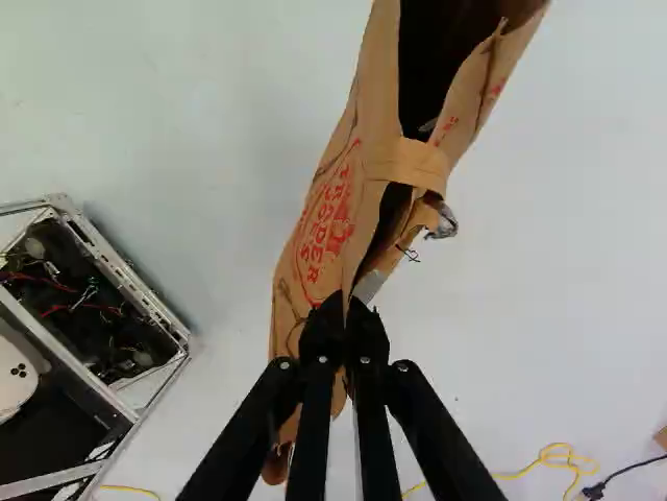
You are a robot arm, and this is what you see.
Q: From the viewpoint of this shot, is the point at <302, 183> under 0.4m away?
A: no
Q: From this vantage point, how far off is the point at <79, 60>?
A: It's about 0.551m away.
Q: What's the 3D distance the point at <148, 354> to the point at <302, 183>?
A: roughly 0.640m
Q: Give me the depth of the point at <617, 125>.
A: It's roughly 0.583m from the lens.
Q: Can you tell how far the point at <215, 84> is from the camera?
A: Estimated at 0.569m.
